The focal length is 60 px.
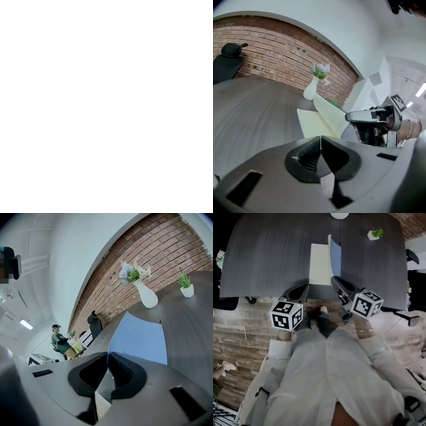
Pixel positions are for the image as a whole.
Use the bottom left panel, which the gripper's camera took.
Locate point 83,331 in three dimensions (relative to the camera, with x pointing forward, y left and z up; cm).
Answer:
(137.4, 52.6, -27.6)

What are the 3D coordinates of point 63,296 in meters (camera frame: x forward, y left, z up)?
(1.288, 1.003, 0.545)

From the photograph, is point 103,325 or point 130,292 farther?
point 103,325

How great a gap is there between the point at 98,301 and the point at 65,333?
3.810 m

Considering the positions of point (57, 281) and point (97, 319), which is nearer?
point (97, 319)

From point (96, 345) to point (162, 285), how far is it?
851 mm

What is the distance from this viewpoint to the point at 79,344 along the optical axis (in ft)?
4.754

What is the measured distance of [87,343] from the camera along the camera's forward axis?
1296 mm

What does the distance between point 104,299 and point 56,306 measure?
2091 millimetres

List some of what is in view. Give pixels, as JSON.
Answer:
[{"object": "person", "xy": [59, 340]}]

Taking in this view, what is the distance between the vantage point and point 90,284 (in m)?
0.897

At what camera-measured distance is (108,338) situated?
1.536 ft

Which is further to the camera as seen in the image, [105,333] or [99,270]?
[99,270]

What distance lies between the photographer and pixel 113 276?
2.215 ft

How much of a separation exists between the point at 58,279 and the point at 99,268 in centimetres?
105.1

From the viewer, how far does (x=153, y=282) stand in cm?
48.4

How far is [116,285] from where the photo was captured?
71.4 cm

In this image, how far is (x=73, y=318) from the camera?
6.431 feet
